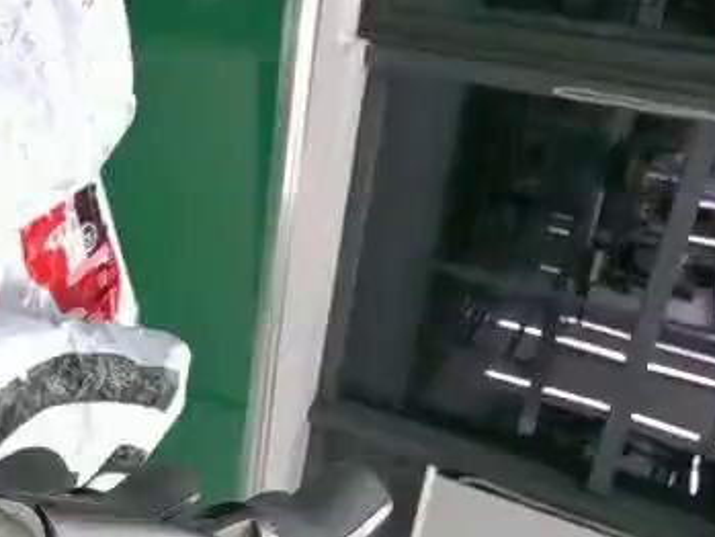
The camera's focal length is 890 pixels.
I'm wondering how far the point at column 558, row 365 is from the point at column 490, row 324. Answer in a sentence. The 3D distance between the point at column 490, row 324 and the point at column 558, row 365 comes to 23 cm.
what is distance of the point at column 558, row 365 to the camera
Answer in a sentence. The camera sees the point at column 558, row 365 at a depth of 284 cm.
quick q: the point at column 666, row 56 under 500 cm from the cam? Yes
Is the point at column 490, row 324 less than 190 cm out from the lens? No
Could you check if the point at column 554, row 83 is closer to the camera than 400 cm? Yes
Can you tell how far the point at column 568, row 484 is from the camera? Answer in a sentence. The photo places the point at column 568, row 484 at a depth of 288 cm.
